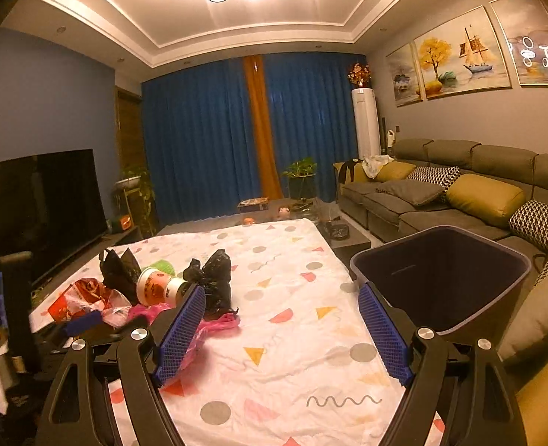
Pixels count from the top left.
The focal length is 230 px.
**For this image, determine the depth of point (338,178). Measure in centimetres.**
It's about 274.9 centimetres away.

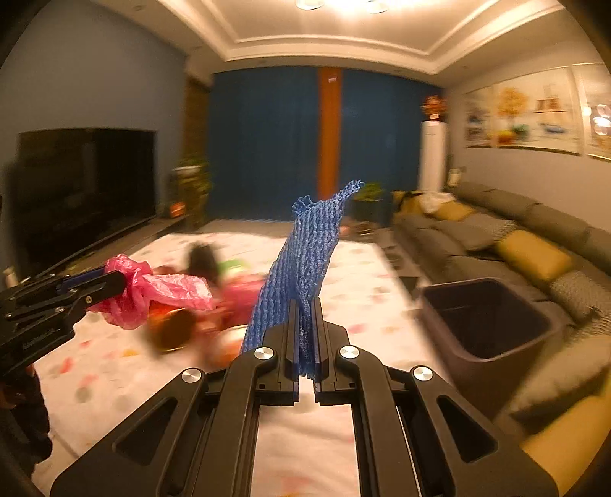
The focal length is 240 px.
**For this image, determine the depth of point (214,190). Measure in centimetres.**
It's about 338.0 centimetres away.

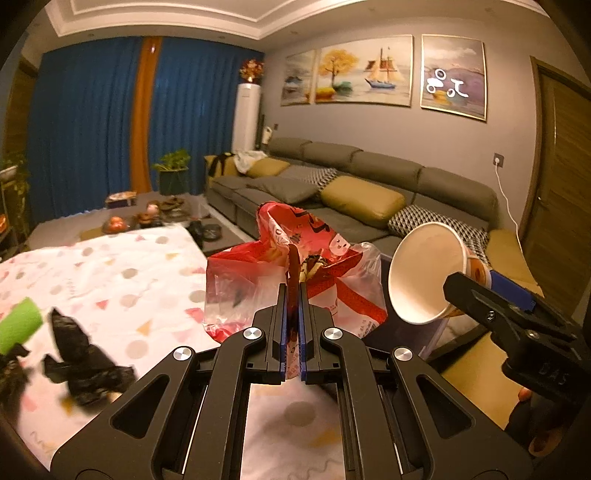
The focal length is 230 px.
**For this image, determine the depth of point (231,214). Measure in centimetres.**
It's about 215.6 centimetres away.

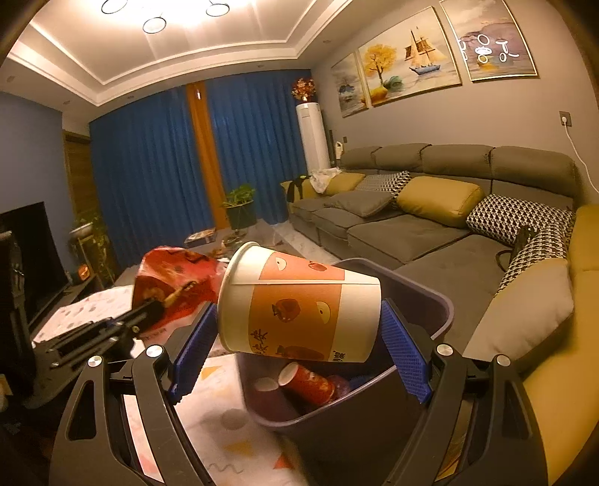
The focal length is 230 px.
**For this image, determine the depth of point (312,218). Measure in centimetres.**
It's about 214.6 centimetres away.

